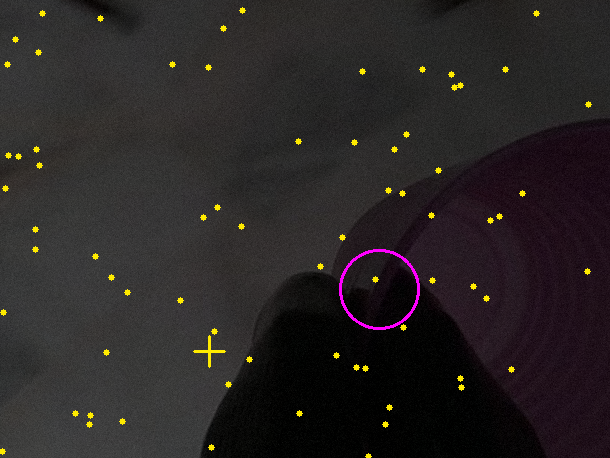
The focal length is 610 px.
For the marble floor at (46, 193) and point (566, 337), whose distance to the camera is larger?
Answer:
The marble floor at (46, 193).
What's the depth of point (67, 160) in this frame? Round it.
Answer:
About 80 centimeters.
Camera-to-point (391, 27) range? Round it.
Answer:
About 80 centimeters.
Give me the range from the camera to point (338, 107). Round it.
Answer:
About 79 centimeters.
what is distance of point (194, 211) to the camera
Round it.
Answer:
About 78 centimeters.
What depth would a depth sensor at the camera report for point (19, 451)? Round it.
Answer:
About 76 centimeters.
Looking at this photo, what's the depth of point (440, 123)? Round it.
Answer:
About 79 centimeters.
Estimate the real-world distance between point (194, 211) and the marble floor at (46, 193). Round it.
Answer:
About 20 centimeters.
